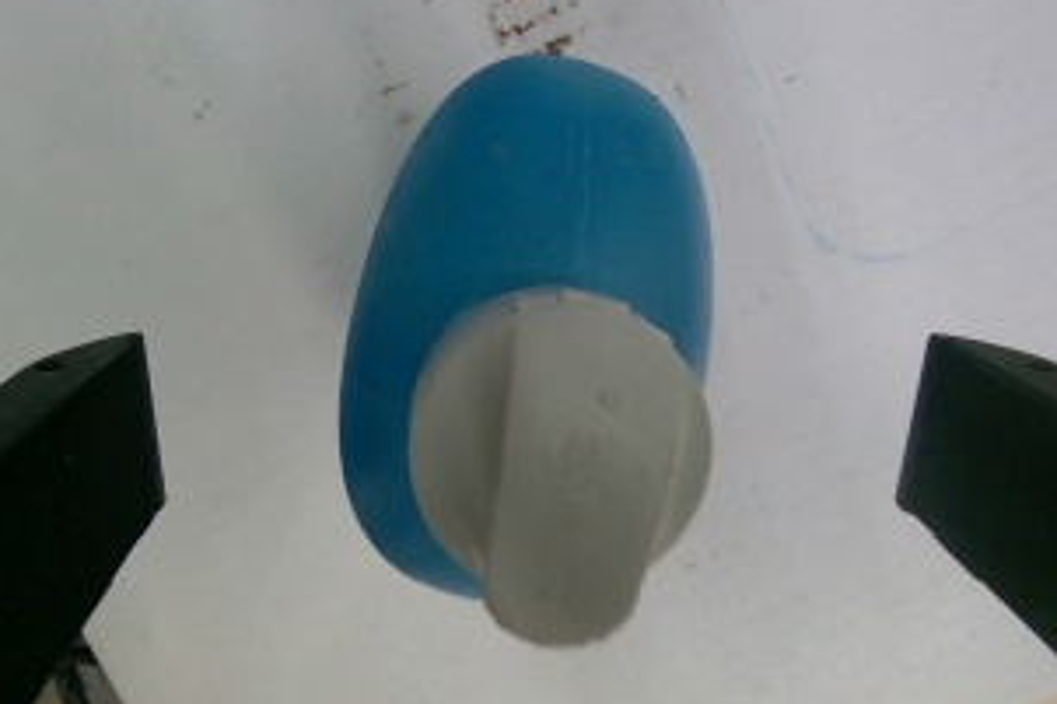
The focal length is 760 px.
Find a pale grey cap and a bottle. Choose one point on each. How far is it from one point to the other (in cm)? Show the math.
Pale grey cap: pixel (565, 474), depth ≈ 7.3 cm
Bottle: pixel (540, 264), depth ≈ 9.5 cm
Offset in the image plane ≈ 2.2 cm
Depth offset = 9.5 − 7.3 = 2.2 cm
Total distance = √(offset in the image plane² + depth offset²) = √(2.2² + 2.2²) = 3.1 cm
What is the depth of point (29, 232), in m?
0.256
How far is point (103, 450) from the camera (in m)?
0.082
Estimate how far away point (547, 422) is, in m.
0.073
